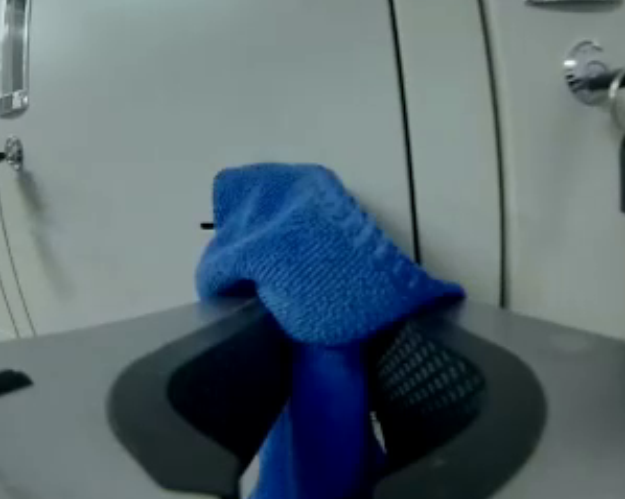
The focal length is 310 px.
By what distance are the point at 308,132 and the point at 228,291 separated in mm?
61

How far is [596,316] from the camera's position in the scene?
11.4 cm

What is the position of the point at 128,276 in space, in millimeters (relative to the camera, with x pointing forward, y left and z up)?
(158, 94, -18)

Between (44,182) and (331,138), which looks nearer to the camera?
(331,138)

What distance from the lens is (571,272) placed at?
108mm

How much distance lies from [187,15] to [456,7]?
0.107 metres

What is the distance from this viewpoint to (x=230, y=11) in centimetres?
9.6

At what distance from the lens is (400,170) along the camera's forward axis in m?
0.106

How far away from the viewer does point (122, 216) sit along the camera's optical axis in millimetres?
144

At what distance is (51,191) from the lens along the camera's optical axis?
0.503 feet

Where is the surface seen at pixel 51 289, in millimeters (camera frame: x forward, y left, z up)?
(184, 168, -37)

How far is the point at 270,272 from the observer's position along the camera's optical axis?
0.089m

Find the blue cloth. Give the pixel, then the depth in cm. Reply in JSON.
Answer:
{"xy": [310, 239], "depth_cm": 8.3}

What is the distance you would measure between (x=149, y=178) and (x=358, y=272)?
0.105m

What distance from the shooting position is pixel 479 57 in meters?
0.084

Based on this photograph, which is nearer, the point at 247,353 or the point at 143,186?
the point at 247,353

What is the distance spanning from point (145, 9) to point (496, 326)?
0.175 meters
